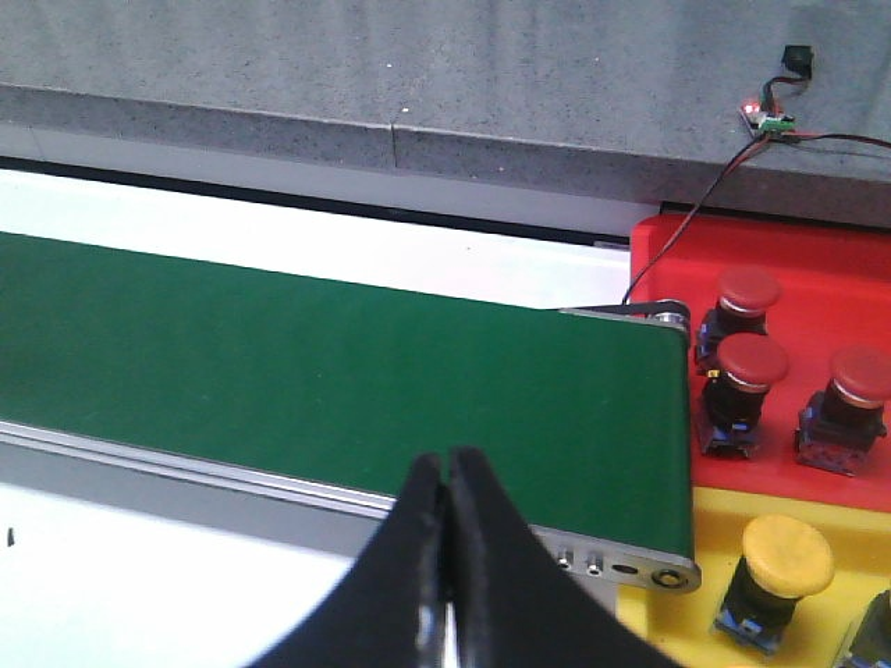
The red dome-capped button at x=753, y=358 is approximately 3.6cm in width.
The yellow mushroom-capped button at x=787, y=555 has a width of 3.6cm.
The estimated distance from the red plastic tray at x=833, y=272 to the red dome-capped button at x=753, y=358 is 21.3cm.
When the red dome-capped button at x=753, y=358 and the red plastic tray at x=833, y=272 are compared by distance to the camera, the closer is the red dome-capped button.
